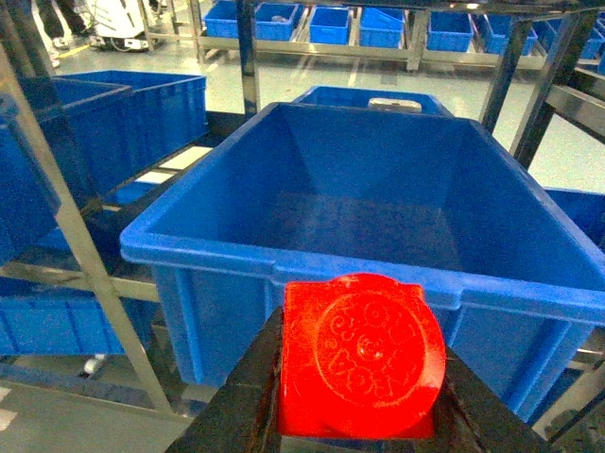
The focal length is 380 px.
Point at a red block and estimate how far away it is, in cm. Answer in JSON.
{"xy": [364, 356], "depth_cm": 6.9}
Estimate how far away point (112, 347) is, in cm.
86.7
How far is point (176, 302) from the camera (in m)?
0.294
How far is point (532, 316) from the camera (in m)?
0.248
